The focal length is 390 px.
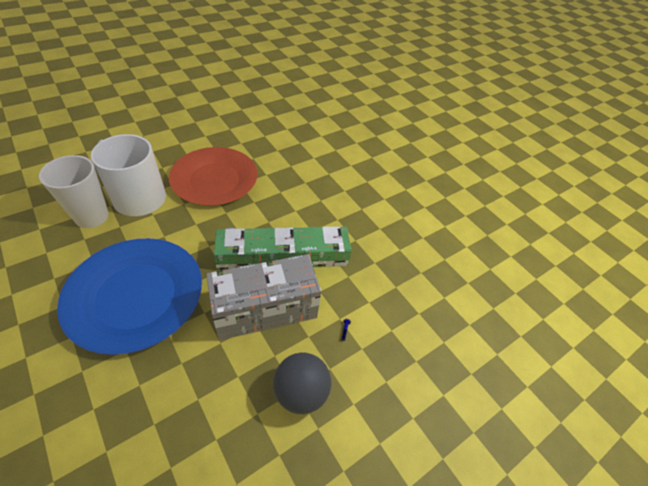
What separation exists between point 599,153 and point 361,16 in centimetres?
76.0

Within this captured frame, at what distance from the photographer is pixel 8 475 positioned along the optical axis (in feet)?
1.307

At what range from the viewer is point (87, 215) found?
1.895 feet

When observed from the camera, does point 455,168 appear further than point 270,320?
Yes

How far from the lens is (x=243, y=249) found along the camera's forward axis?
554 mm

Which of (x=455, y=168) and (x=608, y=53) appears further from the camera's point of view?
(x=608, y=53)

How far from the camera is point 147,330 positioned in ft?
1.635

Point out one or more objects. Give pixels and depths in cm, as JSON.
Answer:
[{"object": "mug", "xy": [132, 182], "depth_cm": 57.4}, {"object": "plate", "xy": [130, 296], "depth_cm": 53.1}, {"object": "cup", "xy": [78, 195], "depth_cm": 54.3}, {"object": "box", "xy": [263, 296], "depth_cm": 47.3}]

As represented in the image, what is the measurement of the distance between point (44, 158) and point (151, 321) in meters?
0.403

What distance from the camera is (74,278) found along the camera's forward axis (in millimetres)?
528

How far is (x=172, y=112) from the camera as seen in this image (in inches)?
31.52

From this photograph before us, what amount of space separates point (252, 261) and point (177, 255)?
0.355 ft

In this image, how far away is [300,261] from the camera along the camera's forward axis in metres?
0.510

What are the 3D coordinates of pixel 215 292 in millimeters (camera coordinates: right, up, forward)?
(-130, -59, 470)

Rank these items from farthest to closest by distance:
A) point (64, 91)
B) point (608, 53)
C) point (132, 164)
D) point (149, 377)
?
point (608, 53) → point (64, 91) → point (132, 164) → point (149, 377)

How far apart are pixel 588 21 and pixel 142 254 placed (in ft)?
5.129

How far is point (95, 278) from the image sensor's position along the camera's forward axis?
0.538 m

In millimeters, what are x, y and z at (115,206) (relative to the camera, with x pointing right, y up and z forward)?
(-327, 57, 619)
